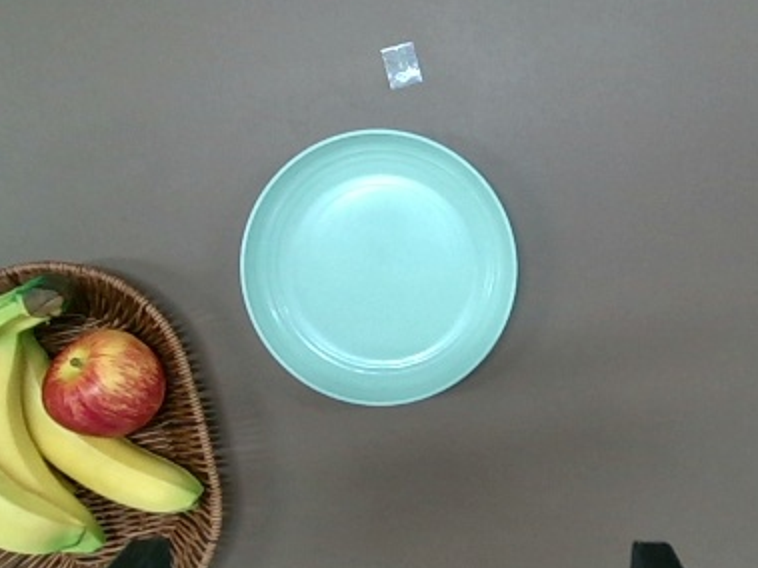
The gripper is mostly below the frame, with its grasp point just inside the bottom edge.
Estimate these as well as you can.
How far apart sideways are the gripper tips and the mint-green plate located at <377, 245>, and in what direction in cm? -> 4.6 centimetres to the left.
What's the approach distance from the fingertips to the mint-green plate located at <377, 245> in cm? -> 41.0 centimetres more.
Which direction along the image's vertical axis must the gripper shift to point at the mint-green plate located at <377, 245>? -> Up.
